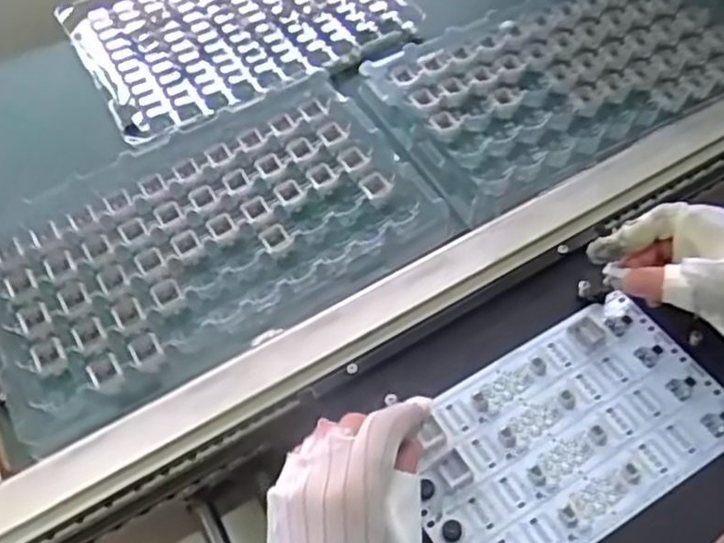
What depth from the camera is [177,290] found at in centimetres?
53.6

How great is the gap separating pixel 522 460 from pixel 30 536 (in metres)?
0.31

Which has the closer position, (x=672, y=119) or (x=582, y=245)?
(x=582, y=245)

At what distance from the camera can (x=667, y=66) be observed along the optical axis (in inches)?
24.54

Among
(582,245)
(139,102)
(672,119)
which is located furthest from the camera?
(139,102)

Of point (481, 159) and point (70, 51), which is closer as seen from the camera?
point (481, 159)

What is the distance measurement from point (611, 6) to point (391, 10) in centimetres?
21.7

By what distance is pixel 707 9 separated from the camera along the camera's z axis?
26.00 inches

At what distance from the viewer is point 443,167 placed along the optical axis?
1.850 ft

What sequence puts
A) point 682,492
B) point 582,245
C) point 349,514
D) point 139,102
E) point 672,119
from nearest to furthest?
point 349,514 < point 682,492 < point 582,245 < point 672,119 < point 139,102

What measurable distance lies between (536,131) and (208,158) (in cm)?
27.6

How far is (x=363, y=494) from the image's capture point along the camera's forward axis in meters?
0.34

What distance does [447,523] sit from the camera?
0.42 meters

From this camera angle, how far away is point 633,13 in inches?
26.29

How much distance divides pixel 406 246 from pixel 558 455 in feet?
0.63

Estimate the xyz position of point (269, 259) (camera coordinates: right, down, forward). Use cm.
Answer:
(-6.9, -0.9, 53.9)

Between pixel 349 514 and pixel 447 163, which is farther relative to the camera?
pixel 447 163

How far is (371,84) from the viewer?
649mm

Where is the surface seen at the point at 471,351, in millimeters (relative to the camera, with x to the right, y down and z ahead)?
(76, 56, 492)

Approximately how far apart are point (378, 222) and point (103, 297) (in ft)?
0.70

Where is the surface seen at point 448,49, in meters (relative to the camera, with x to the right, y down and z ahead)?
(0.082, -0.210, 0.671)

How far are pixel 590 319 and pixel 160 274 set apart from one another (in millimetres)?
317

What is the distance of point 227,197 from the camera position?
1.907ft
